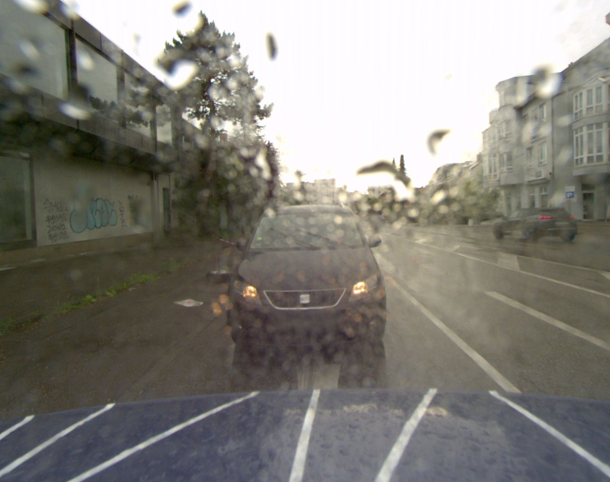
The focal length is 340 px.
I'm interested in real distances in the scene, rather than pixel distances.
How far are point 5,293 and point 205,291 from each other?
381 centimetres

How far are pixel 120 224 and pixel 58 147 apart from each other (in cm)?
515

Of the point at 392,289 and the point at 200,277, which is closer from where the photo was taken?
the point at 392,289

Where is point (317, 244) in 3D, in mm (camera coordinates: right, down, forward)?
(217, 48, 5567)

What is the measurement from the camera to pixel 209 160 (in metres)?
21.1

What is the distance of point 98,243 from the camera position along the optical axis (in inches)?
522

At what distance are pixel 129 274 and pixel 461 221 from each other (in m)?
37.2

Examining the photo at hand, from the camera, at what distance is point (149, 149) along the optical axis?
14136mm

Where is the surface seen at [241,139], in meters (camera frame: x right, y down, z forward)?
(-5.29, -8.58, 28.72)

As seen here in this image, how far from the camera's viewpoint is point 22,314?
19.1 feet

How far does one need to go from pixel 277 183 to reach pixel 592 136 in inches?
954

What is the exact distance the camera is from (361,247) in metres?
4.54

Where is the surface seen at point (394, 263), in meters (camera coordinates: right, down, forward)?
(2.89, 0.71, 10.93)

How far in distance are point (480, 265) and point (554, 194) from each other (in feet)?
60.8

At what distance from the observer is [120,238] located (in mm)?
14579

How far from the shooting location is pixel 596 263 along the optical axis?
9.26 m

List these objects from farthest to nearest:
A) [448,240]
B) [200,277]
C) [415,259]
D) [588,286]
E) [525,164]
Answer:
[525,164] → [448,240] → [415,259] → [200,277] → [588,286]

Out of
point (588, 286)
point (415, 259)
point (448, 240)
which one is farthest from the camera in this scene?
point (448, 240)

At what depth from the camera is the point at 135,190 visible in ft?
51.5

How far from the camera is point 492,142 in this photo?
3084cm

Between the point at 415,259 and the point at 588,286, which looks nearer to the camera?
the point at 588,286

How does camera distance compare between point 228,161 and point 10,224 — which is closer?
point 10,224

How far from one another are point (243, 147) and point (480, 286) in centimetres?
2460
